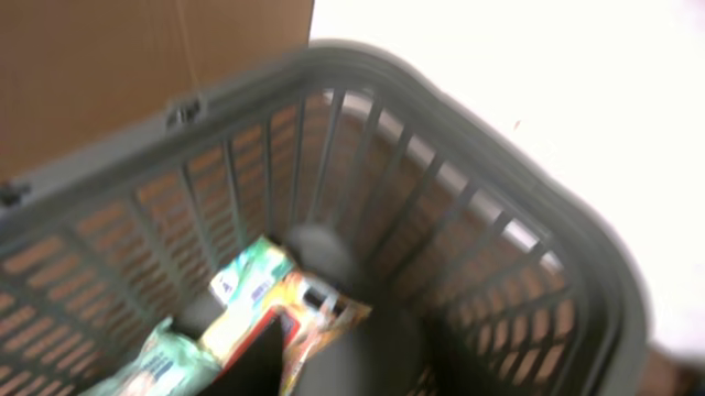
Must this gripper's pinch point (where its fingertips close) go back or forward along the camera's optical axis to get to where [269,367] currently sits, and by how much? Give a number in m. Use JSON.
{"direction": "back", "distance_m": 0.024}

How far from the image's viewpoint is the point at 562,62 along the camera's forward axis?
39.8 cm

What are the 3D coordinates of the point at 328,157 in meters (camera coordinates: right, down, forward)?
(-0.027, -0.041, 0.367)

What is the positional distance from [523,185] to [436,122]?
79 millimetres

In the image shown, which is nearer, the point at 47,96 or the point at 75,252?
the point at 75,252

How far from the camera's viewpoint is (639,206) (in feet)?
1.412

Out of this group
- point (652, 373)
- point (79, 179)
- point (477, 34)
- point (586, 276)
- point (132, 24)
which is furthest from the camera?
point (652, 373)

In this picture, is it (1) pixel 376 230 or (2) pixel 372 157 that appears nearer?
(2) pixel 372 157

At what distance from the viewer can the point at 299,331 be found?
0.365m

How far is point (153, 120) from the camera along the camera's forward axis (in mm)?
212

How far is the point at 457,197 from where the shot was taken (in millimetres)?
303

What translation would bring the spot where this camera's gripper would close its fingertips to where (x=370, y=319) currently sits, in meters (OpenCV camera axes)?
(0.020, 0.110, 0.329)

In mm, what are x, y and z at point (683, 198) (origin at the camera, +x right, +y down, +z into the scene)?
(368, 0, 396)

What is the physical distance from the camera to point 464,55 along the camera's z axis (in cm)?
46.3

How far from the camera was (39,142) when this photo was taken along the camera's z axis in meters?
0.349

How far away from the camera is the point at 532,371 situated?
24.8cm

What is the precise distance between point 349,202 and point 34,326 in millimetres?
283

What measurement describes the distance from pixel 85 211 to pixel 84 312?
0.348ft

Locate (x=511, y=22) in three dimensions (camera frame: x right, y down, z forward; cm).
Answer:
(17.9, -20.2, 40.7)

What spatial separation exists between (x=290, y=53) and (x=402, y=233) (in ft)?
0.689

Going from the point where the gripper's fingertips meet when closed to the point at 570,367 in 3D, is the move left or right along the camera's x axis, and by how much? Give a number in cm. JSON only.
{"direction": "right", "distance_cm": 13.3}

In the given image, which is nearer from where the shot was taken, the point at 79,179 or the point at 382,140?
the point at 79,179

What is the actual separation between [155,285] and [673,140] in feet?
1.737

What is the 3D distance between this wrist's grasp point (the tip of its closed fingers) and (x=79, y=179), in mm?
180

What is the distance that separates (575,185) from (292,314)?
15.42 inches

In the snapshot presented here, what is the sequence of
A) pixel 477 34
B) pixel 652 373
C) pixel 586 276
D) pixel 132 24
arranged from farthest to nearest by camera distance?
pixel 652 373 → pixel 477 34 → pixel 132 24 → pixel 586 276

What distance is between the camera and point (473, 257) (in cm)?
32.7
